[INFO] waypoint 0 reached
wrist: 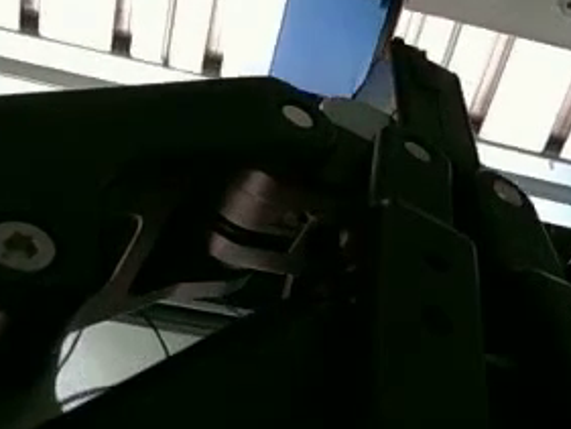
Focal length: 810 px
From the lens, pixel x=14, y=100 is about 94 mm away.
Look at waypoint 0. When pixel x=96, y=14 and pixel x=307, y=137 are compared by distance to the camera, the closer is pixel x=307, y=137.
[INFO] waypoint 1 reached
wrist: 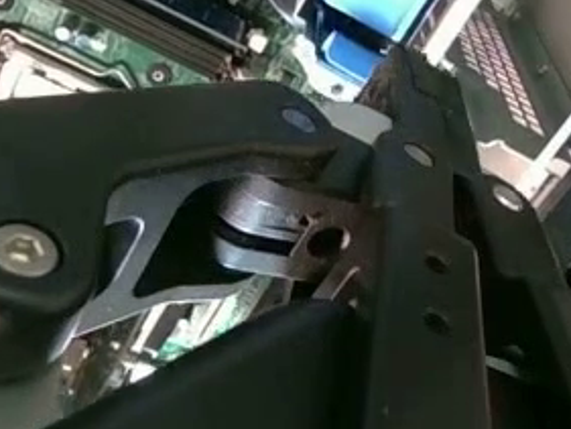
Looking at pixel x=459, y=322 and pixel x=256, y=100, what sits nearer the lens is pixel x=459, y=322.
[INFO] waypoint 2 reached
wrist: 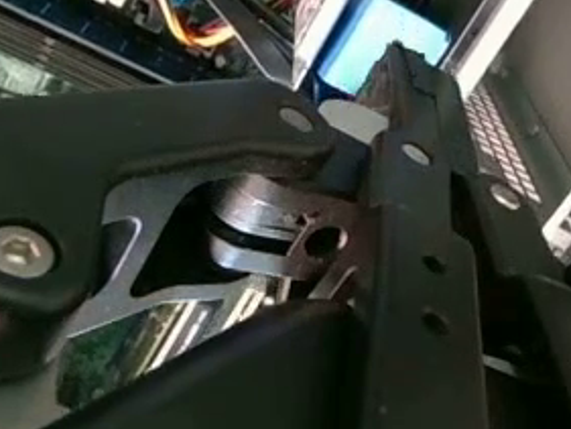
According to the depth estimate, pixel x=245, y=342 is 81 mm from the camera.
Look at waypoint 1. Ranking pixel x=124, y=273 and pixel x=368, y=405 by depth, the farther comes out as pixel x=124, y=273.
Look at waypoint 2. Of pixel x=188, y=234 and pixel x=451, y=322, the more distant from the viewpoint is pixel x=188, y=234.
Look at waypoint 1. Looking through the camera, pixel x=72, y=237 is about 79 mm away.
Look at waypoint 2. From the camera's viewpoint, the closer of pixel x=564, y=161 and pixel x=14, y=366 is pixel x=14, y=366.
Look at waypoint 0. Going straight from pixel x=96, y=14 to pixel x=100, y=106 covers 259 mm.
